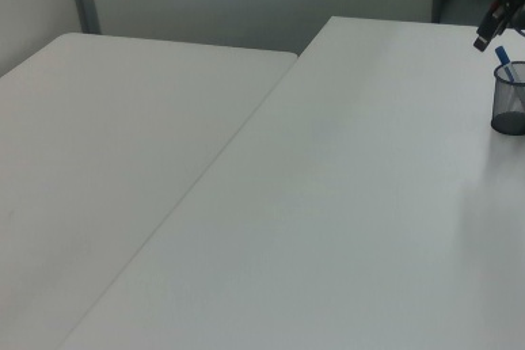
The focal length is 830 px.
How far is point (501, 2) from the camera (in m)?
1.299
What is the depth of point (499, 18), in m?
1.290
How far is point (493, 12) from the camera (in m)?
1.293
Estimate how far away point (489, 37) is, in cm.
133.4
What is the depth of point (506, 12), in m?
1.310
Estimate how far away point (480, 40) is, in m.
1.372
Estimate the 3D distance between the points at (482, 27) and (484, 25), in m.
0.014
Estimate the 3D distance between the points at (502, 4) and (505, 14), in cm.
2.1
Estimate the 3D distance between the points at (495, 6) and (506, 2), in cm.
3.3
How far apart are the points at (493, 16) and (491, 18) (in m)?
0.004
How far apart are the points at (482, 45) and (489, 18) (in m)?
0.080
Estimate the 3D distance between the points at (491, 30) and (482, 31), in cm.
2.4
